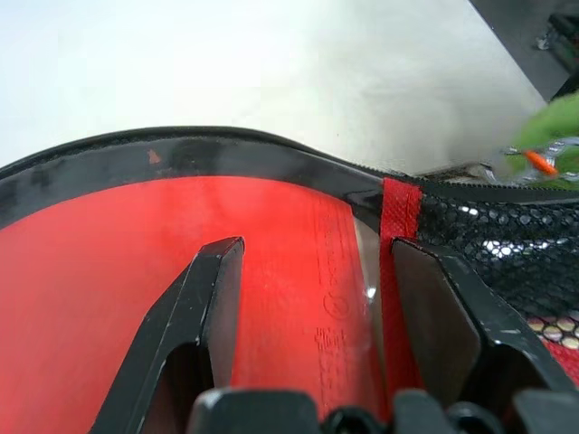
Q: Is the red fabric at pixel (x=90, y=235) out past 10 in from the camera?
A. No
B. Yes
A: A
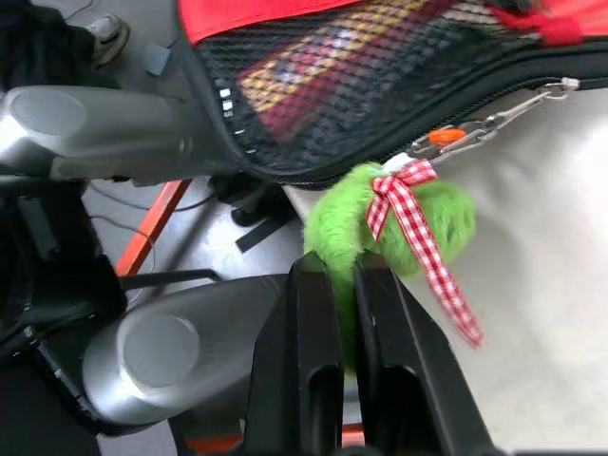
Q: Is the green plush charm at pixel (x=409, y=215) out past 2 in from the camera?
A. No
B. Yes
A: B
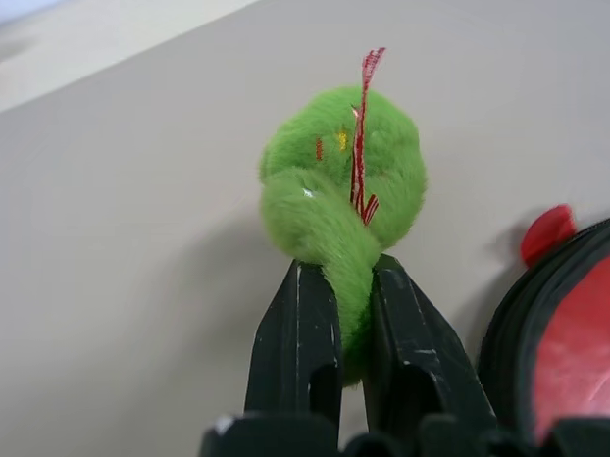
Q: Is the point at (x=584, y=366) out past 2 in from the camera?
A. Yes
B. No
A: A
